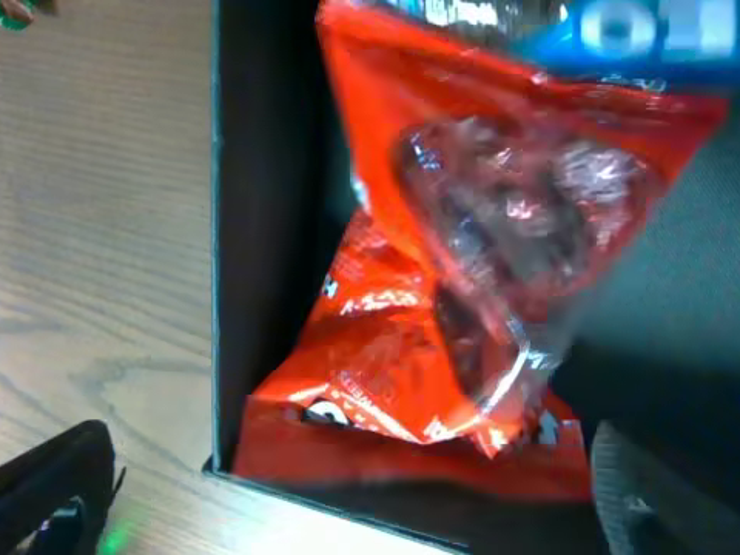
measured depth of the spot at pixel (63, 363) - 27.0 centimeters
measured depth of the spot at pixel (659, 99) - 14.3 centimeters
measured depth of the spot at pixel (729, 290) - 17.0 centimeters
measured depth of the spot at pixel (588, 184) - 13.5 centimeters
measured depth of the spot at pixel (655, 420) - 19.0 centimeters
